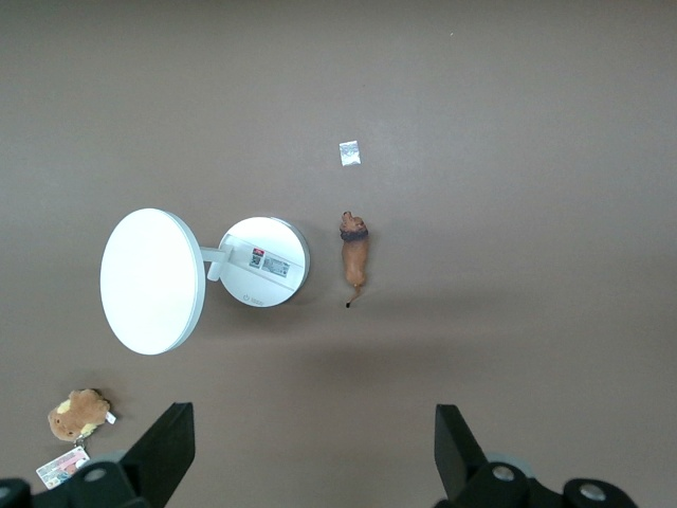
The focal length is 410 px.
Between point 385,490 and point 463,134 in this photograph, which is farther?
point 385,490

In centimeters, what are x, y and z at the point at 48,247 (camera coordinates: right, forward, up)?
(-42.5, 58.7, 1.7)

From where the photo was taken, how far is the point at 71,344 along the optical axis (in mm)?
601

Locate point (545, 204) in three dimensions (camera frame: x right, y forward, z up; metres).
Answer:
(0.259, 0.519, 0.069)

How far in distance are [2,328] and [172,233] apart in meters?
0.49

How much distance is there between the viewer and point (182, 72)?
0.54 m

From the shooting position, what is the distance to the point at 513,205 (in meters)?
0.52

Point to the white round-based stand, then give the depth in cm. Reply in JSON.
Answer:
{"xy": [263, 264], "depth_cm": 53.4}

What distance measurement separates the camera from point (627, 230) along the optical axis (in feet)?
1.69

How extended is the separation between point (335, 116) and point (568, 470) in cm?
56.9

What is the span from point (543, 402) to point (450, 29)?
19.67 inches

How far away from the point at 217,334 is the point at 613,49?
0.63 meters

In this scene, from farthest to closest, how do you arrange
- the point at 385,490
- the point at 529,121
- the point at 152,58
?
the point at 385,490 > the point at 152,58 > the point at 529,121

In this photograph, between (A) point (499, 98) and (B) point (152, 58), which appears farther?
(B) point (152, 58)

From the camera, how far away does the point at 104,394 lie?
60.5 cm

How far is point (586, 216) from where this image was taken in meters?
0.52

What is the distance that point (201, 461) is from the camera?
602mm

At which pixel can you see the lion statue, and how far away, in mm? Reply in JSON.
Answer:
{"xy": [353, 252], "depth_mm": 492}

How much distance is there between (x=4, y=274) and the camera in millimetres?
598

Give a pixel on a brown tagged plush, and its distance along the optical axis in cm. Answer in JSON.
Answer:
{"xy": [79, 412], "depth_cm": 57.8}
